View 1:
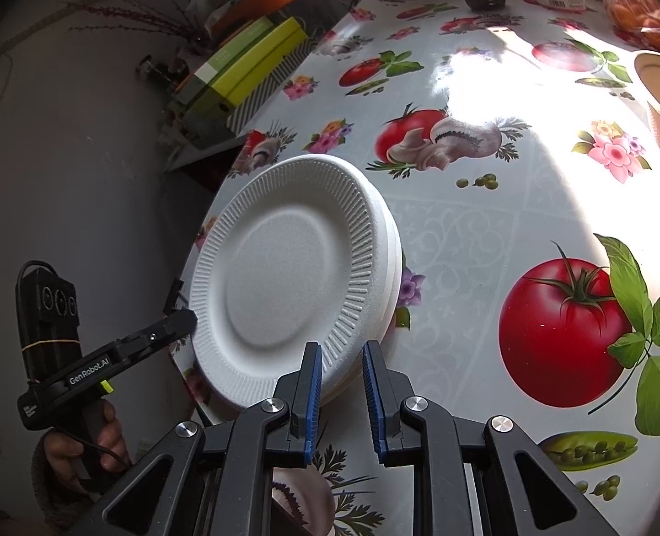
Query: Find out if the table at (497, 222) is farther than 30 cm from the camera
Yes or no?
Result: No
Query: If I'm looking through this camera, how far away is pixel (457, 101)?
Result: 18.0 cm
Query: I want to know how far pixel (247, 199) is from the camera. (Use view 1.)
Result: 20.4 cm
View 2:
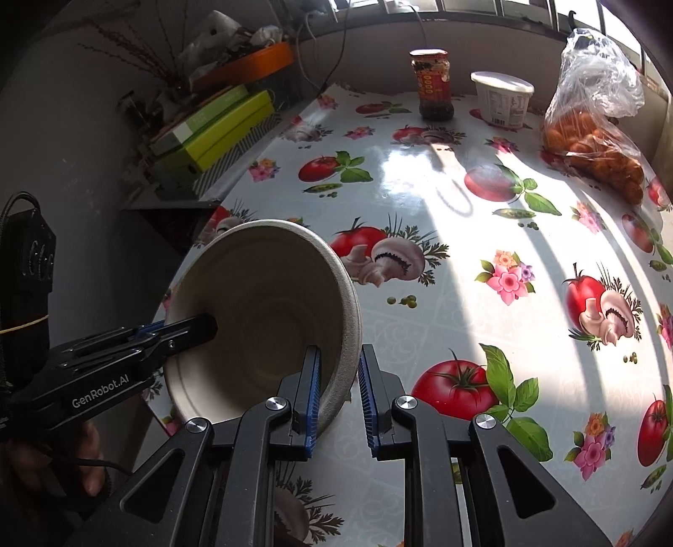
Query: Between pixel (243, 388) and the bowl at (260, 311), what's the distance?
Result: 5.4 cm
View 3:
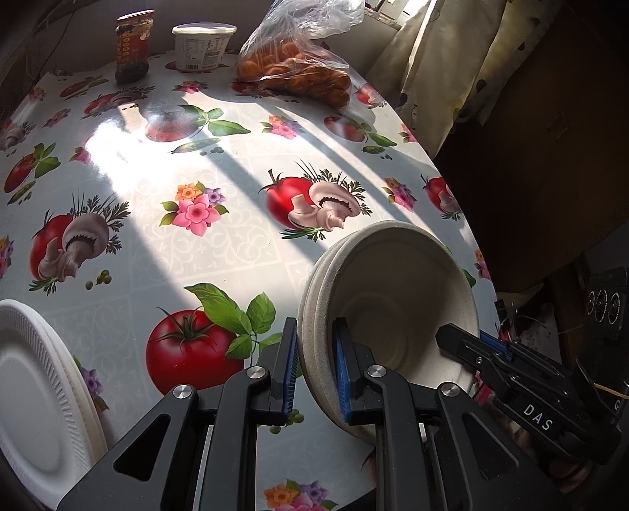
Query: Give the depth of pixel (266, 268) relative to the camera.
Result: 18.5 cm
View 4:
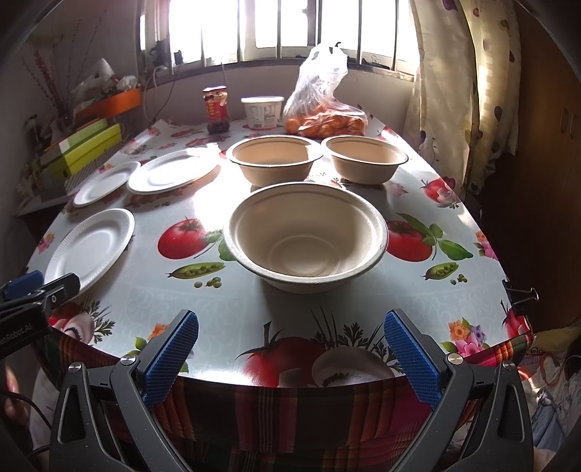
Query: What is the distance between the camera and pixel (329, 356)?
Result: 13.9 cm
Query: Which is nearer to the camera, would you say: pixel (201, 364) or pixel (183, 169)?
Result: Pixel (201, 364)
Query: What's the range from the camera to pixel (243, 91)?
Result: 64.2 cm
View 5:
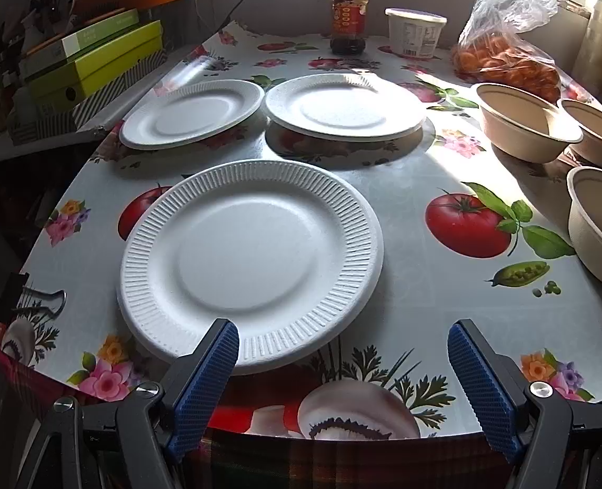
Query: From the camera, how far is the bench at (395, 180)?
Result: 25.1 cm
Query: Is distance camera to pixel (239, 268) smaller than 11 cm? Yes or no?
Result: No
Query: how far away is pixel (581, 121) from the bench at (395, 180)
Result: 32.3 cm
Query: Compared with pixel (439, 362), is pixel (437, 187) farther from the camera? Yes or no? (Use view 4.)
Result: Yes
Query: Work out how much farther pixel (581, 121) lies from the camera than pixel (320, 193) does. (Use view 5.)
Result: 5.8 cm
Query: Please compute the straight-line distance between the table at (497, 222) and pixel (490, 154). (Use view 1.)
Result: 5.2 cm
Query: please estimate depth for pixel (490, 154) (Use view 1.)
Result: 14.5 cm
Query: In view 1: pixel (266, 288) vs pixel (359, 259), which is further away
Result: Pixel (266, 288)
